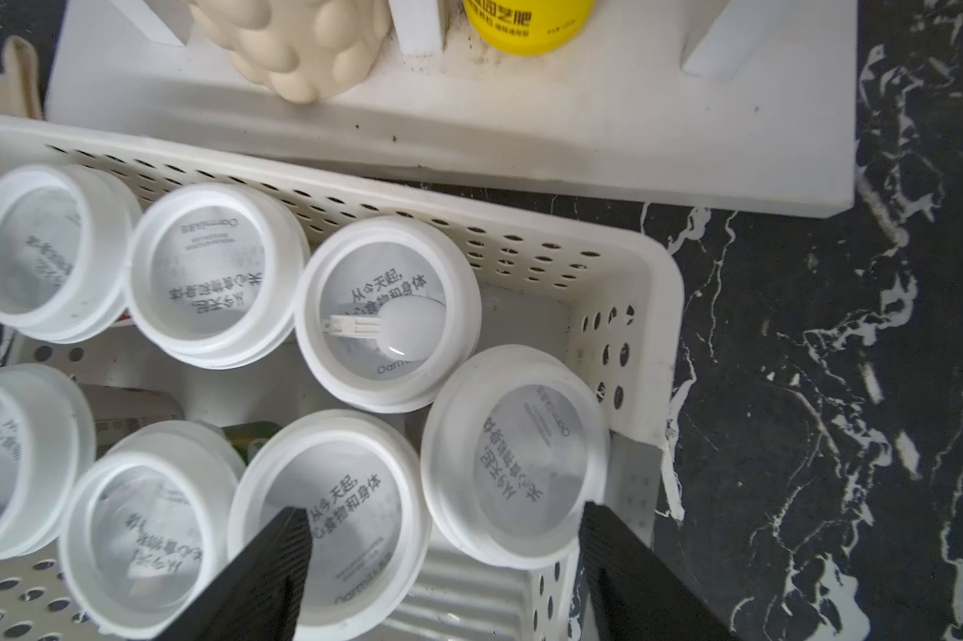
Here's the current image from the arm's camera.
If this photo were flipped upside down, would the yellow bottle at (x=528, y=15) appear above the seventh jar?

No

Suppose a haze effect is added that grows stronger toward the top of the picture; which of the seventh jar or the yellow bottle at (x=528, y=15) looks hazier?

The yellow bottle

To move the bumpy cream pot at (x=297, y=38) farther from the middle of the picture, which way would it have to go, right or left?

Left

